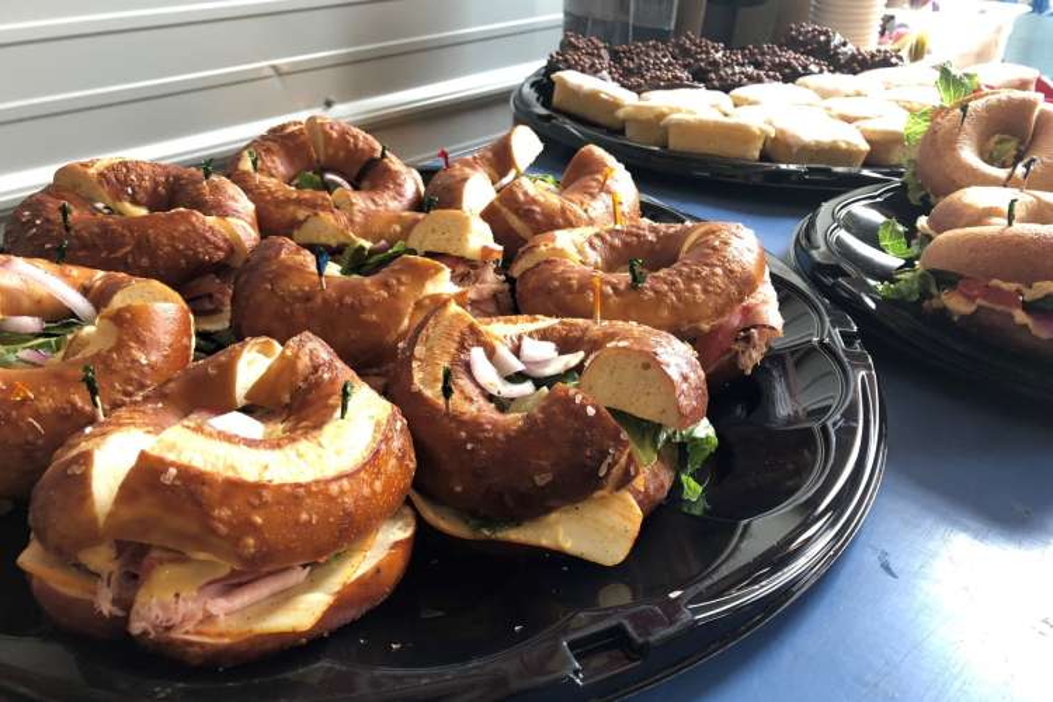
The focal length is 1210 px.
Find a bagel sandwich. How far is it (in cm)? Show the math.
Position in the image: (226, 508)
Opposite edges: (30, 579), (409, 444)
Size in the image = √((409 − 30)² + (579 − 444)²) = 402 px
True size ≈ 13.1 cm
Distance = focal length × true size ÷ size in the image = 1210 × 13.1 ÷ 402 = 39.4 cm
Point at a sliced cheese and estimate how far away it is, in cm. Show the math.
Position in the image: (312, 590)
Opposite edges: (183, 638), (413, 528)
Size in the image = √((413 − 183)² + (638 − 528)²) = 255 px
True size ≈ 8.4 cm
Distance = focal length × true size ÷ size in the image = 1210 × 8.4 ÷ 255 = 39.9 cm
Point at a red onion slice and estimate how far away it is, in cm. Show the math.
Position in the image: (494, 376)
Opposite edges: (469, 358), (524, 396)
Size in the image = √((524 − 469)² + (396 − 358)²) = 67 px
True size ≈ 2.5 cm
Distance = focal length × true size ÷ size in the image = 1210 × 2.5 ÷ 67 = 45.1 cm
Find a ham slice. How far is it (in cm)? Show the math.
Position in the image: (212, 601)
Opposite edges: (128, 626), (309, 570)
Size in the image = √((309 − 128)² + (626 − 570)²) = 189 px
True size ≈ 6.1 cm
Distance = focal length × true size ÷ size in the image = 1210 × 6.1 ÷ 189 = 39.1 cm
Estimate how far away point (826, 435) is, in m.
0.50
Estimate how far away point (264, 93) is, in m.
0.98
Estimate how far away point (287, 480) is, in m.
0.39
